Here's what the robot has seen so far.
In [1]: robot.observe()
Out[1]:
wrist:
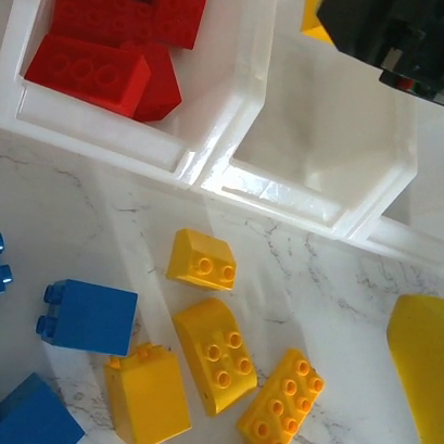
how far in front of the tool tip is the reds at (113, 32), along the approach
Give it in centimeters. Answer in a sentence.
I'd say 20.6 cm.

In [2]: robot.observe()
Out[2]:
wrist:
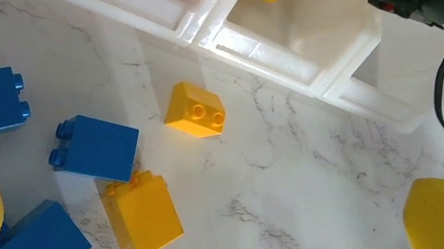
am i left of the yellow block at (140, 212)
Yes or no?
No

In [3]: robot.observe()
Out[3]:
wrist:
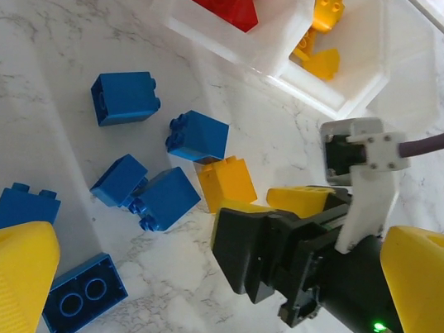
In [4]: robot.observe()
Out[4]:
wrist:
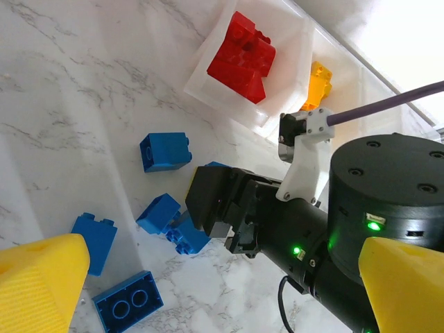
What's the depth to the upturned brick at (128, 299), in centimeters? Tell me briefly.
Somewhere near 22.2 cm.

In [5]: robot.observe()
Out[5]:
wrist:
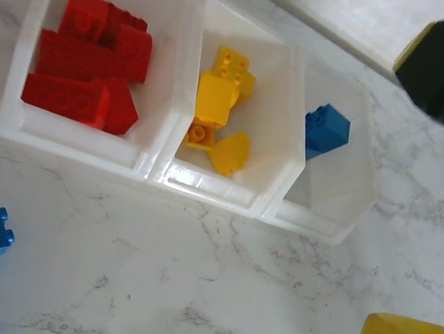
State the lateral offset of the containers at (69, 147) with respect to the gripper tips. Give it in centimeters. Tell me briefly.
About 7.9 cm to the left, I think.

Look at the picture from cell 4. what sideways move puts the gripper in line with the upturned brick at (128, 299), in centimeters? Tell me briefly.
7.8 cm to the left, approximately.

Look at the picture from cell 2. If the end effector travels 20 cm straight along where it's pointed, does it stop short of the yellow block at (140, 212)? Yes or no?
No

